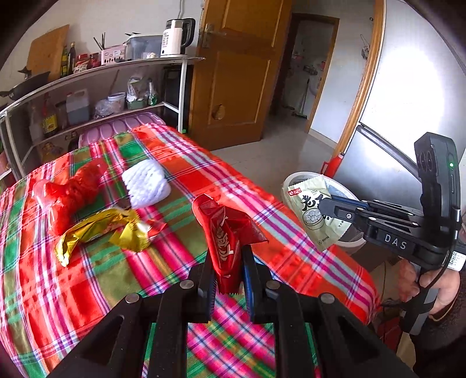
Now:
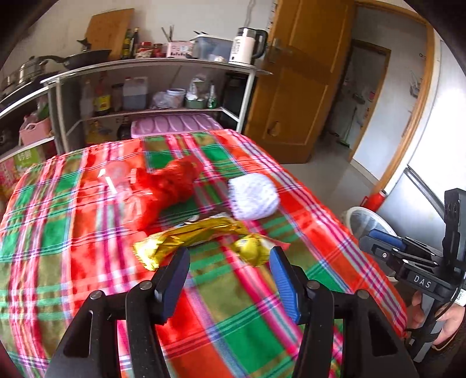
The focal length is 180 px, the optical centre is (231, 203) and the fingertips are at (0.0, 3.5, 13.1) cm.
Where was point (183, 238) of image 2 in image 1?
[79, 234]
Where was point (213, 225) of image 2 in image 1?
[100, 217]
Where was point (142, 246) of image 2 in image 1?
[58, 247]
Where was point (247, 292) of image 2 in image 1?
[137, 276]
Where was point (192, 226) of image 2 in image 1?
[83, 223]
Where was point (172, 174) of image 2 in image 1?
[75, 181]
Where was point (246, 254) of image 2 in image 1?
[123, 240]
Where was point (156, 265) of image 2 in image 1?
[67, 261]
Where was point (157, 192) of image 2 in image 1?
[64, 199]
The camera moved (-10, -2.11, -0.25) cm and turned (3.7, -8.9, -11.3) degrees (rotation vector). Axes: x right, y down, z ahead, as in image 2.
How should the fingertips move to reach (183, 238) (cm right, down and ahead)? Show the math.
In image 1: (79, 234)
Lens distortion: too large to triangulate
Depth by eye ≈ 16.3 cm
Right of the camera ≈ -4.5 cm
Down from the camera ≈ 3.4 cm
From the fingertips = (right, down, depth) - fingertips = (-4.5, 3.4, 16.3) - (0.0, 3.5, 13.1) = (-4.5, -0.1, 3.2) cm
Between the fingers? no
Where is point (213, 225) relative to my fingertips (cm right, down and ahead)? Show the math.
In image 1: (100, 217)
Lens distortion: too large to triangulate
Depth by eye ≈ 17.7 cm
Right of the camera = (x - centre x) · depth / focal length = (213 - 231) · 17.7 / 180 = -1.8 cm
Down from the camera = (y - centre y) · depth / focal length = (225 - 203) · 17.7 / 180 = 2.2 cm
From the fingertips = (right, down, depth) - fingertips = (-1.8, 2.2, 17.7) - (0.0, 3.5, 13.1) = (-1.8, -1.3, 4.6) cm
Between the fingers? no
